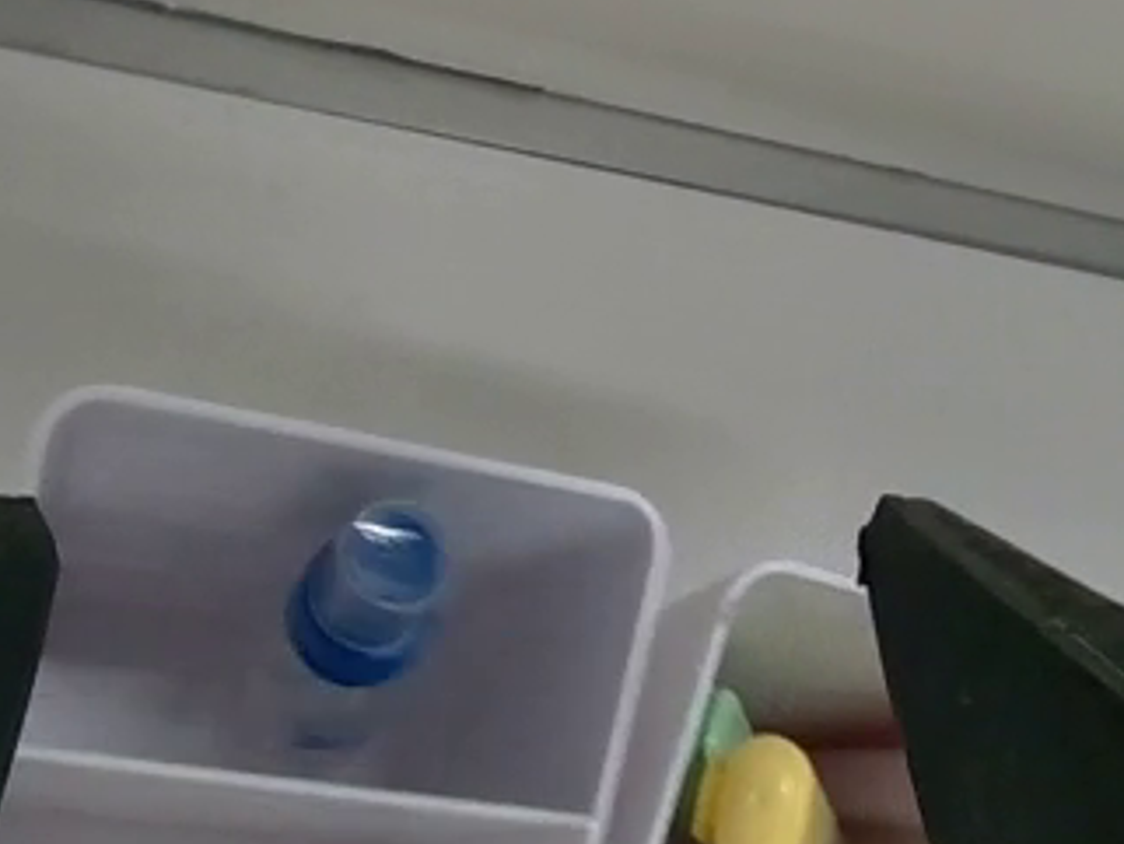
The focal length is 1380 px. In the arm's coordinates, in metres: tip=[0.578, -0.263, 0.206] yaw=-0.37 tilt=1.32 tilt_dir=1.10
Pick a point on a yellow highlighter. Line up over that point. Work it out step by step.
Yellow highlighter: at (761, 803)
Going straight down, the gripper lands at: (287, 678)
Error right in the picture ≈ 0.075 m
Error up in the picture ≈ -0.020 m
Picture right, in the arm's axes = (cos(yaw), sin(yaw)) = (cos(-0.37), sin(-0.37)) = (0.932, -0.362)
Picture up, in the arm's axes = (-sin(yaw), cos(yaw)) = (0.362, 0.932)
Move = error right × picture right + error up × picture up = 0.075 × (0.932, -0.362) + (-0.020) × (0.362, 0.932) = (0.063, -0.046) m
Goal = tip + move = (0.578, -0.263) + (0.063, -0.046) = (0.641, -0.309) m
Distance to move = √(0.063² + (-0.046)²) = 0.078 m
Lined up already (within 0.02 m)? 0.078 ≥ 0.02, so no
